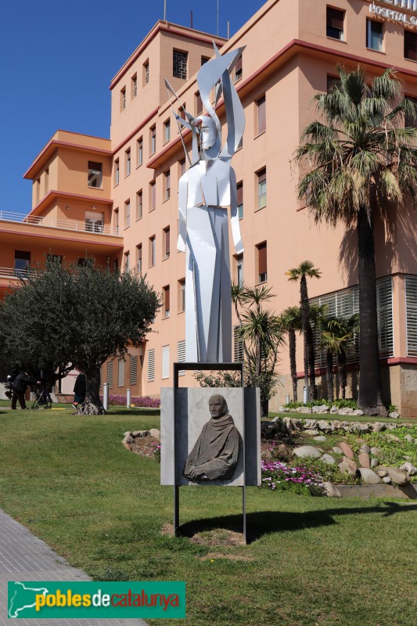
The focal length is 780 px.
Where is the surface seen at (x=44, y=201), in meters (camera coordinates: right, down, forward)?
(-10.87, -7.38, 51.72)

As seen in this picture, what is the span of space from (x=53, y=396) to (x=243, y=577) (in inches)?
1251

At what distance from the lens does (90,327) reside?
79.1ft

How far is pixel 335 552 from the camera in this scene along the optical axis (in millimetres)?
8227

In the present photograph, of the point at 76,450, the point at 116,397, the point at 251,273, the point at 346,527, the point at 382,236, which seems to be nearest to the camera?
the point at 346,527

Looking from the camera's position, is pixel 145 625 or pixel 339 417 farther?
pixel 339 417

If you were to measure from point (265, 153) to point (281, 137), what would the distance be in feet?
4.57

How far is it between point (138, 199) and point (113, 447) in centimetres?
3262

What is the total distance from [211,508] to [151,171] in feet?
116

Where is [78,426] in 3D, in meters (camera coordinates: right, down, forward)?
(-3.08, 2.68, 18.52)

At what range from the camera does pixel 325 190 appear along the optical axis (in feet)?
79.0

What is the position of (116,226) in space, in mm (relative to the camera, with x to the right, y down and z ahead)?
(-5939, -5609, 50719)

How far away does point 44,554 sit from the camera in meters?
7.80

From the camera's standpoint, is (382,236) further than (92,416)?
Yes

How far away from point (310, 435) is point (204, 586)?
10781mm

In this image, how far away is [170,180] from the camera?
41.7 metres

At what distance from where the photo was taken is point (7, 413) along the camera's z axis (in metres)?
22.8

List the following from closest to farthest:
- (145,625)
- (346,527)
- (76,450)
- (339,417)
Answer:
1. (145,625)
2. (346,527)
3. (76,450)
4. (339,417)

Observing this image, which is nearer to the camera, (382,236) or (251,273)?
(382,236)

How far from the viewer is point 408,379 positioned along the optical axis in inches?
953

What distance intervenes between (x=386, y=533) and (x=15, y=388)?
19.7 m

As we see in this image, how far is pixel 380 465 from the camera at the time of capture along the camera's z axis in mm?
15414

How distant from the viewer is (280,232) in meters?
30.9
